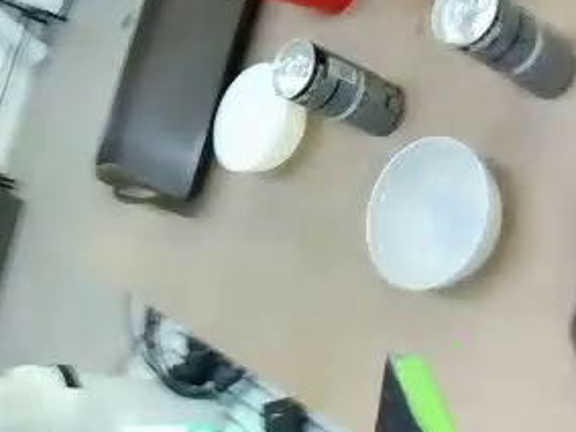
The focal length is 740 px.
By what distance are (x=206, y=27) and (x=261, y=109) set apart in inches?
10.16

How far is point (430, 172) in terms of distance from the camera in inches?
22.45

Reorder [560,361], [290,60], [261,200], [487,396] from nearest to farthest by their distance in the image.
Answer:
[560,361] → [487,396] → [290,60] → [261,200]

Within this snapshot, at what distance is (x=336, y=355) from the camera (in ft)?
2.098

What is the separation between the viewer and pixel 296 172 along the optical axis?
74.0 centimetres

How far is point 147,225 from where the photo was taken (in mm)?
942

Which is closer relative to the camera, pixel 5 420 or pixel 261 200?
pixel 261 200

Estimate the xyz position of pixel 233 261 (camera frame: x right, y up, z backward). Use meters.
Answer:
(-0.058, -0.049, -0.786)

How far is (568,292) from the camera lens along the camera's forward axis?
48.3 cm

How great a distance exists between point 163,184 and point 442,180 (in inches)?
18.07

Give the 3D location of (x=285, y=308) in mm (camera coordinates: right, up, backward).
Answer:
(-1, -88, -702)

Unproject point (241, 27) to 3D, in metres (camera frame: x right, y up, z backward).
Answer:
(-0.051, 0.217, -0.833)

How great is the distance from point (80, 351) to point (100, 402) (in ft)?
7.069

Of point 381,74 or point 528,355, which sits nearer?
point 528,355

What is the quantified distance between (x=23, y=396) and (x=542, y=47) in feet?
2.400

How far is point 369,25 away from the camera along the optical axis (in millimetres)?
697

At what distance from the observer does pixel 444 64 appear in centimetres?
61.2

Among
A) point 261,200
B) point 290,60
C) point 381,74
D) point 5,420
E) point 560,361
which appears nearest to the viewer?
point 560,361

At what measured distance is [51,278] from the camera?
133.71 inches

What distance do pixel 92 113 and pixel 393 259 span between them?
310.4cm

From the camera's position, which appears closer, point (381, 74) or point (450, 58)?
point (450, 58)

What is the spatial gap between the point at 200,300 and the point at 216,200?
0.114 metres

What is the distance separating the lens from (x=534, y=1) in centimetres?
55.2
